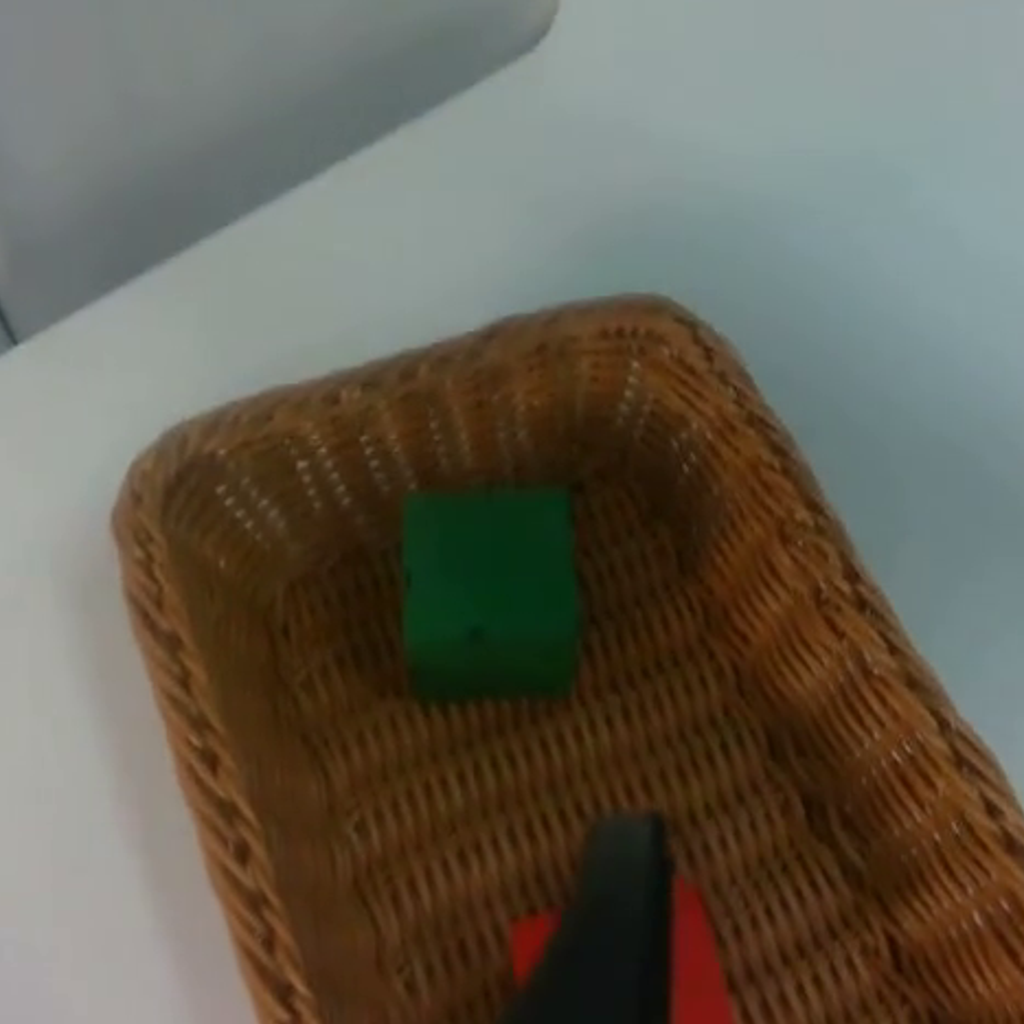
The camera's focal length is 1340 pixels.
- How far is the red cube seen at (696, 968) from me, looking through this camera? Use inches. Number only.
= 13.1
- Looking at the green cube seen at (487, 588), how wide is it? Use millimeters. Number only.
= 50
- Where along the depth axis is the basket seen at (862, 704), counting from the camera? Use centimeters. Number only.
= 38.5
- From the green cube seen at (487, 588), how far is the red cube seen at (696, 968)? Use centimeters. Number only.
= 11.8
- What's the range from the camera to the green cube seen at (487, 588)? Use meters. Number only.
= 0.382
